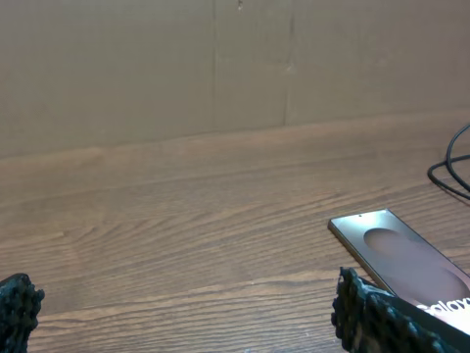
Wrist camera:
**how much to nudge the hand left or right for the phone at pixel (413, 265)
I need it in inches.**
Right by 8.7 in

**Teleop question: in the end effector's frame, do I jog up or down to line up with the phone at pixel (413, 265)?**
Down

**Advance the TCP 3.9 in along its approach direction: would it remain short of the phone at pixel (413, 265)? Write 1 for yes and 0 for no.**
1

